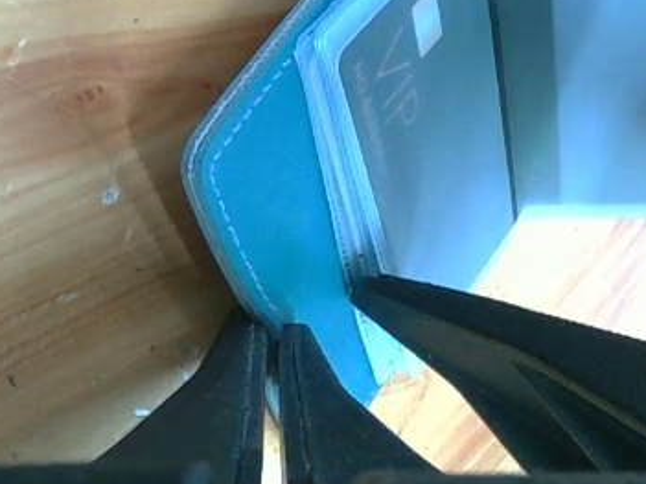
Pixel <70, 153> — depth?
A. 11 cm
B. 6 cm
A
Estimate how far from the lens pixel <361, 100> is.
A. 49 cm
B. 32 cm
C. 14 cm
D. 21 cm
C
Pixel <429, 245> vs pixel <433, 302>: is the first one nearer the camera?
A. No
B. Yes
A
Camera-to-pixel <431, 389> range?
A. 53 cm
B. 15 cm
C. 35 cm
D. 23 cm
D
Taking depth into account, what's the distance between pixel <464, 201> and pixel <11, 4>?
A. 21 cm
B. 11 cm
B
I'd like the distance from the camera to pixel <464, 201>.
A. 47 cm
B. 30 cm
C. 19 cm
C
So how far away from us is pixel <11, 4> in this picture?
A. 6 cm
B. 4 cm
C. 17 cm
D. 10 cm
D
